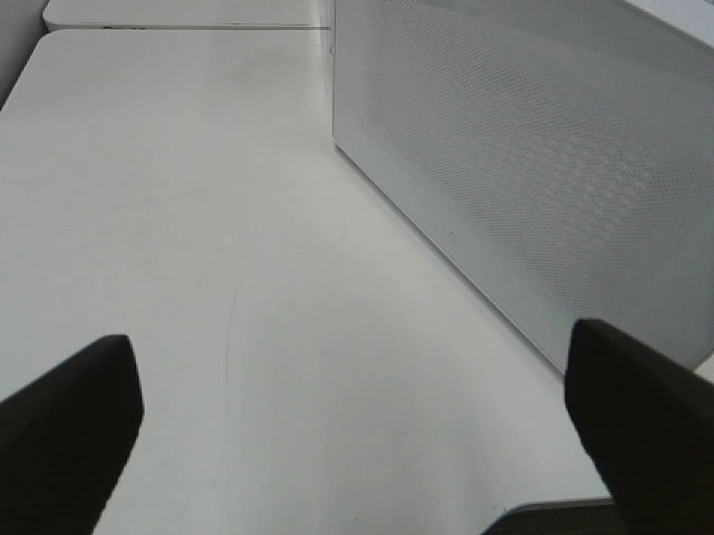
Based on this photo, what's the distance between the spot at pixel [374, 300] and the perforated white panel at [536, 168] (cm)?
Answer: I'd say 16.4 centimetres.
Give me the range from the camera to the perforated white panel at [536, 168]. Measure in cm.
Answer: 32.9 centimetres.
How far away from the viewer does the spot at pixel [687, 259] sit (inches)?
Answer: Looks like 10.6 inches.
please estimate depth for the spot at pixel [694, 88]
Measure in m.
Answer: The spot at pixel [694, 88] sits about 0.235 metres away.
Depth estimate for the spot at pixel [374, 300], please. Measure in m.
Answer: It's roughly 0.431 metres from the lens.
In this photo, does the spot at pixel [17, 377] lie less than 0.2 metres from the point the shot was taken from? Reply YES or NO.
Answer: NO
